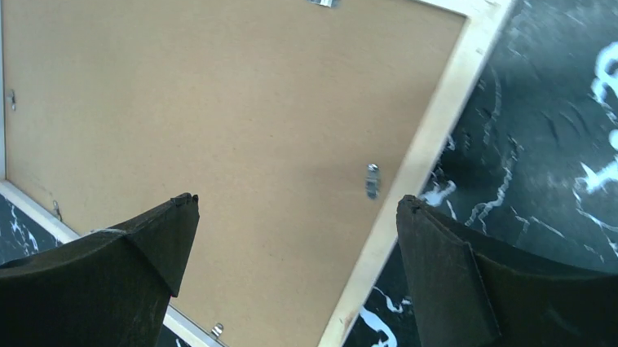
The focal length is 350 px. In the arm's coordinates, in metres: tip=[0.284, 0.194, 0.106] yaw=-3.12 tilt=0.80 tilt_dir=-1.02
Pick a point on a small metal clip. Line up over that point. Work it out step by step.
Small metal clip: pixel (373, 169)
Where the gripper would land: (358, 166)
Error right in the picture ≈ 0.010 m
Error up in the picture ≈ -0.001 m
Picture right, in the arm's axes = (cos(yaw), sin(yaw)) = (cos(-3.12), sin(-3.12)) = (-1.000, -0.022)
Picture up, in the arm's axes = (-sin(yaw), cos(yaw)) = (0.022, -1.000)
Move = error right * picture right + error up * picture up = 0.010 * (-1.000, -0.022) + (-0.001) * (0.022, -1.000) = (-0.010, 0.001) m
New position = tip + move = (0.284, 0.194) + (-0.010, 0.001) = (0.274, 0.195) m
Distance to move = sqrt((-0.010)^2 + 0.001^2) = 0.010 m
Lined up before the move (within 0.02 m)? 0.010 < 0.02, so yes
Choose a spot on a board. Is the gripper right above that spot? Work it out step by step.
Board: pixel (214, 88)
Where the gripper would land: (358, 166)
Error right in the picture ≈ -0.107 m
Error up in the picture ≈ 0.047 m
Picture right, in the arm's axes = (cos(yaw), sin(yaw)) = (cos(-3.12), sin(-3.12)) = (-1.000, -0.022)
Picture up, in the arm's axes = (-sin(yaw), cos(yaw)) = (0.022, -1.000)
Move = error right * picture right + error up * picture up = -0.107 * (-1.000, -0.022) + 0.047 * (0.022, -1.000) = (0.108, -0.045) m
New position = tip + move = (0.284, 0.194) + (0.108, -0.045) = (0.392, 0.149) m
Distance to move = sqrt(0.108^2 + (-0.045)^2) = 0.117 m
Lined up (within 0.02 m)? 0.117 >= 0.02, so no
